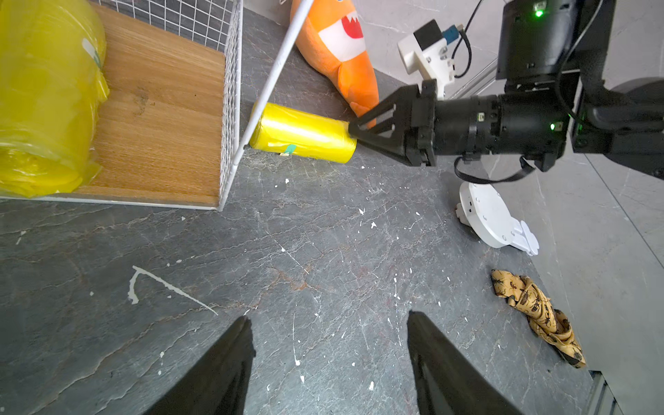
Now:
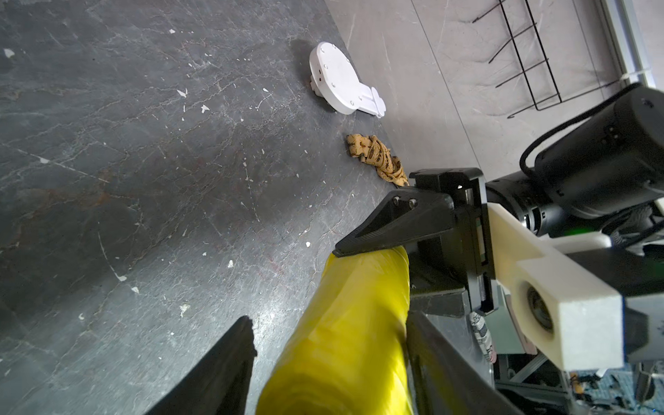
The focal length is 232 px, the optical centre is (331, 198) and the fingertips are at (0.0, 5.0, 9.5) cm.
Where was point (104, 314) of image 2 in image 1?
[280, 393]
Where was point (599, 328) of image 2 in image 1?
out of view
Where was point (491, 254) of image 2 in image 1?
out of view
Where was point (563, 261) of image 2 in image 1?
out of view
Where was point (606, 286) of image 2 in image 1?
out of view
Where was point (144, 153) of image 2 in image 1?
[331, 255]
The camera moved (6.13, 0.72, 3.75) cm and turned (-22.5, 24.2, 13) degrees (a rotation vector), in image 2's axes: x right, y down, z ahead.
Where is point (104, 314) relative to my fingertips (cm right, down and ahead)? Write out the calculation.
Same point in image 1: (280, 393)
Lens distortion: small
Without the rotation = (280, 393) rotated by (22.5, -24.2, -13) degrees = (222, 302)
Parallax in x = 222 − 104 = 118 px
Pixels from centre = 222 − 331 = -109 px
Depth = (focal length × move right − pixels from centre × move ahead) ÷ parallax = (232 × 6.13 − (-109) × 3.75) ÷ 118 = (1422.16 − (-408.75)) ÷ 118 = 1830.91 ÷ 118 = 15.5 cm
Right of the camera ≈ -15.2 cm
Down from the camera ≈ 7.3 cm
Offset = (right, down, depth) − fingertips = (-15.2, 7.3, 15.5) − (0.0, 5.0, 9.5) = (-15.2, 2.3, 6.0) cm
Between the fingers? no
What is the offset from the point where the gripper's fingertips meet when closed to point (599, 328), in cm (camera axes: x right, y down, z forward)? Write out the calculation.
Same point in image 1: out of view, so can't triangulate
Estimated depth ≈ 7.7 cm
Right of the camera ≈ 8.9 cm
Down from the camera ≈ 4.0 cm
Offset = (right, down, depth) − fingertips = (8.9, 4.0, 7.7) − (0.0, 5.0, 9.5) = (8.9, -1.0, -1.8) cm
Between the fingers? no
